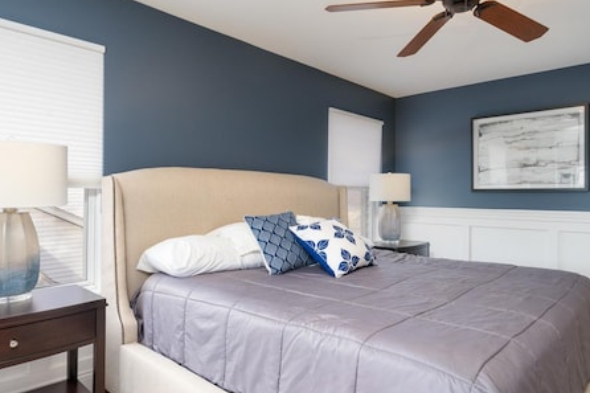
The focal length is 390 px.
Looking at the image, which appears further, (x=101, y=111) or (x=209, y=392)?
(x=101, y=111)

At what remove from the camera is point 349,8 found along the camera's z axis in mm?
1989

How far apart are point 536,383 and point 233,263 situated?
168 centimetres

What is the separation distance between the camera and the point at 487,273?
2.29 meters

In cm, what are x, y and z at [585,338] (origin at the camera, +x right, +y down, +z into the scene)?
(129, 63, 166)

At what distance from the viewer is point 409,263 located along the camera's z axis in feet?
8.61

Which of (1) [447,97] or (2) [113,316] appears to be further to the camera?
(1) [447,97]

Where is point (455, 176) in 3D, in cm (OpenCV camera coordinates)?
(188, -23, 450)

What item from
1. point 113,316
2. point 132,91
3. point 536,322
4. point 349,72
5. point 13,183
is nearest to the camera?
point 536,322

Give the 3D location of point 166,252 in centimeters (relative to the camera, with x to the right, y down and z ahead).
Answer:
(-71, 31, 224)

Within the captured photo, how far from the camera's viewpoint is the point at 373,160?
4745 mm

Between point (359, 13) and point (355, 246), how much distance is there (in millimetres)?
1615

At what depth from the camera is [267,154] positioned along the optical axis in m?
3.56

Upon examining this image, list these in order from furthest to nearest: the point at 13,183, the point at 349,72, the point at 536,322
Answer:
the point at 349,72
the point at 13,183
the point at 536,322

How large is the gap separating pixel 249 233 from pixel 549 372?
5.91 feet

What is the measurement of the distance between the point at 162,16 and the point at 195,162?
40.4 inches

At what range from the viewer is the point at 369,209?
15.6 ft

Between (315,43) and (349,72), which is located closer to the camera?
(315,43)

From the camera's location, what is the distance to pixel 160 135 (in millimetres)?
2861

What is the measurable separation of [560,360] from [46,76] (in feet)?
9.34

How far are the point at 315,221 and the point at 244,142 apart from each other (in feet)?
3.41

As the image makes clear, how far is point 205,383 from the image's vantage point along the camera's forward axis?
5.58 feet

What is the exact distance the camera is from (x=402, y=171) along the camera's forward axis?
4.99m
